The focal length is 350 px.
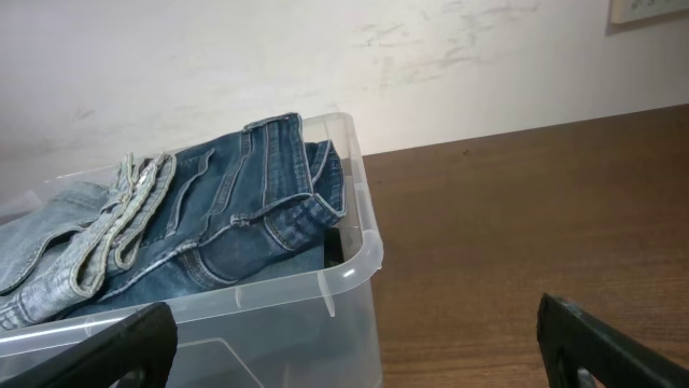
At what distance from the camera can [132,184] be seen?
1.071 feet

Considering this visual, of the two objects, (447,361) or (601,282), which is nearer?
(447,361)

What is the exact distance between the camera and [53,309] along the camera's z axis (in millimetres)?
216

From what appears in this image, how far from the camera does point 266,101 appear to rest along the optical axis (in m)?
0.61

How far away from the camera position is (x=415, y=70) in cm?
56.3

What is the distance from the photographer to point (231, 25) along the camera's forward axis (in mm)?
550

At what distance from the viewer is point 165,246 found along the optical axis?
0.781ft

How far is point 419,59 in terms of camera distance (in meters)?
0.56

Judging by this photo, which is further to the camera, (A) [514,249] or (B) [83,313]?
(A) [514,249]

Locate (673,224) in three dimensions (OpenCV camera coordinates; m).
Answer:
(0.326, 0.031, 0.340)

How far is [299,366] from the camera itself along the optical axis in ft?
0.81

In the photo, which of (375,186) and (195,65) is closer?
(375,186)

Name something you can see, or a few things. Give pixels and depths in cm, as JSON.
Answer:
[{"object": "container", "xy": [269, 296], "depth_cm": 18.1}, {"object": "dark jeans", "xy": [238, 216], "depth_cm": 24.6}]

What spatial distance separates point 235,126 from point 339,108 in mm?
193

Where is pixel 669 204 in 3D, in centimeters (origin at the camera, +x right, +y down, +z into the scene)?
(34.6, 1.2, 36.5)

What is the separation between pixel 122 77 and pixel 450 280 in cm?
62.3

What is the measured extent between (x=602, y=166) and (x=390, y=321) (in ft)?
1.19

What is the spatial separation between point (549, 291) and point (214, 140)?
0.37m
